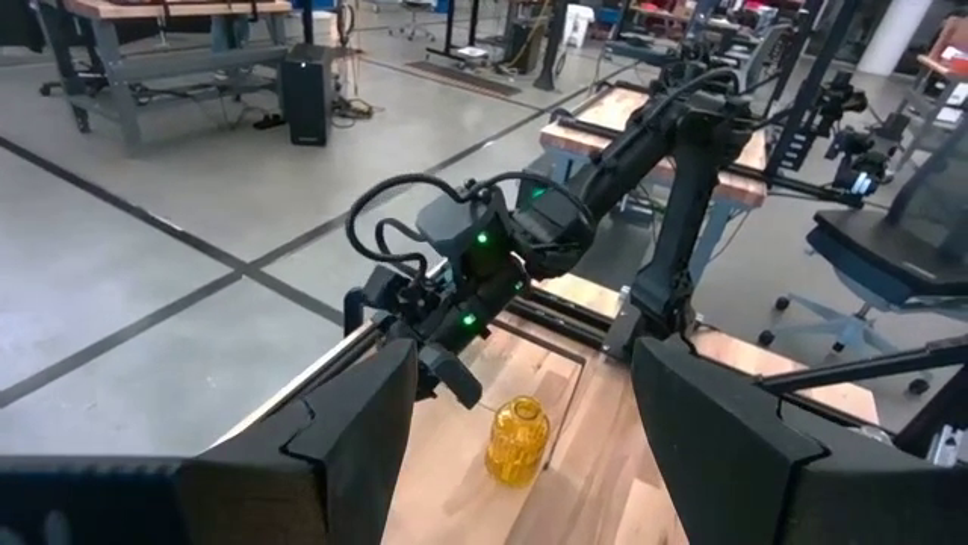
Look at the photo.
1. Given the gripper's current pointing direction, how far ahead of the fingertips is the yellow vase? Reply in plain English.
About 32.1 cm.
